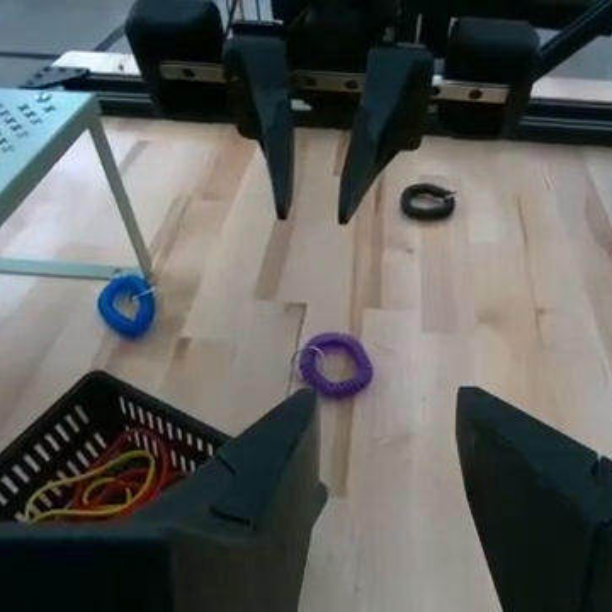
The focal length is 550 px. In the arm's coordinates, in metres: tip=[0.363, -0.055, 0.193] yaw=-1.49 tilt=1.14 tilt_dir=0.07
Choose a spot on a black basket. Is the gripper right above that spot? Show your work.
Black basket: pixel (102, 408)
Going straight down, the gripper lands: below the picture
Gap right in the picture: about -0.144 m
Gap up in the picture: about 0.117 m
Picture right, in the arm's axes = (cos(yaw), sin(yaw)) = (cos(-1.49), sin(-1.49)) = (0.081, -0.997)
Picture up, in the arm's axes = (-sin(yaw), cos(yaw)) = (0.997, 0.081)
Move = gap right * picture right + gap up * picture up = -0.144 * (0.081, -0.997) + 0.117 * (0.997, 0.081) = (0.105, 0.153) m
New position = tip + move = (0.363, -0.055) + (0.105, 0.153) = (0.468, 0.098) m
Distance to move = sqrt(0.105^2 + 0.153^2) = 0.186 m
Lined up (within 0.02 m)? 0.186 >= 0.02, so no
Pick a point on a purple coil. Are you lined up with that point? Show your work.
Purple coil: pixel (332, 340)
Going straight down, the gripper lands: below the picture
Gap right in the picture: about -0.015 m
Gap up in the picture: about 0.200 m
Picture right, in the arm's axes = (cos(yaw), sin(yaw)) = (cos(-1.49), sin(-1.49)) = (0.081, -0.997)
Picture up, in the arm's axes = (-sin(yaw), cos(yaw)) = (0.997, 0.081)
Move = gap right * picture right + gap up * picture up = -0.015 * (0.081, -0.997) + 0.200 * (0.997, 0.081) = (0.198, 0.031) m
New position = tip + move = (0.363, -0.055) + (0.198, 0.031) = (0.561, -0.024) m
Distance to move = sqrt(0.198^2 + 0.031^2) = 0.200 m
Lined up (within 0.02 m)? 0.200 >= 0.02, so no
